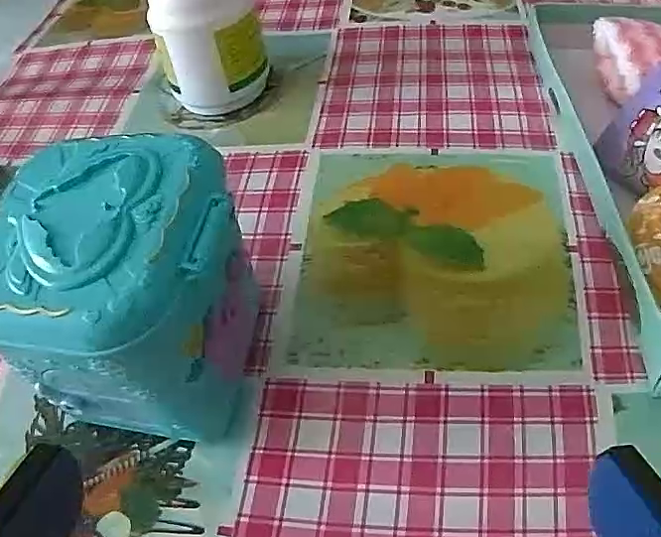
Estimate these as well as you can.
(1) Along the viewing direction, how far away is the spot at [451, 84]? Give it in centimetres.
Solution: 32.3 centimetres
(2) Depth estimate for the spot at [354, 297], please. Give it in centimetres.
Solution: 24.4 centimetres
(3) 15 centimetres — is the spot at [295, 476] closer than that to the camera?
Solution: no
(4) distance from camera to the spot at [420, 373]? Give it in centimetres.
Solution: 21.9 centimetres
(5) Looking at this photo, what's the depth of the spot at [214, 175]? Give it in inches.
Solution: 7.1 inches
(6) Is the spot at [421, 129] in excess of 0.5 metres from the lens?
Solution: no
